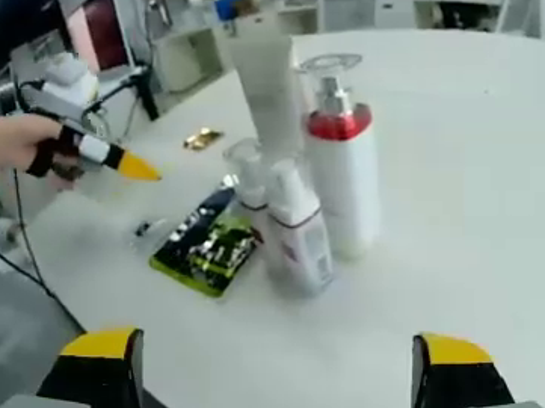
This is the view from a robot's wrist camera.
A gripper closing on the shorter white bottle at 299,233 needs an opening of about 36 millimeters.
In this image, the depth of the shorter white bottle at 299,233 is roughly 204 millimeters.
